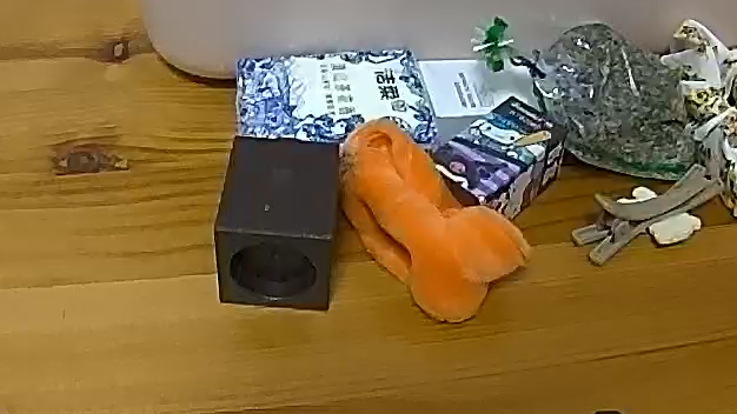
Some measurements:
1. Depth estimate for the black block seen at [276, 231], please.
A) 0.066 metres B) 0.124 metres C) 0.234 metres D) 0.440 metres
C
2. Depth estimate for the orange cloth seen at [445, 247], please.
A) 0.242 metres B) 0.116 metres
A
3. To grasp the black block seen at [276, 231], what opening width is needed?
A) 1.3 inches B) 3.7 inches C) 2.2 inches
A
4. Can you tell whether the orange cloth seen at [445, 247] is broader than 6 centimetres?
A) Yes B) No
B
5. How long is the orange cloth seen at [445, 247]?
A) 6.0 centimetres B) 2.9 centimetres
A
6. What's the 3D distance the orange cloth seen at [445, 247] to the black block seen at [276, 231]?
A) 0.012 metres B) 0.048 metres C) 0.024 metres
B
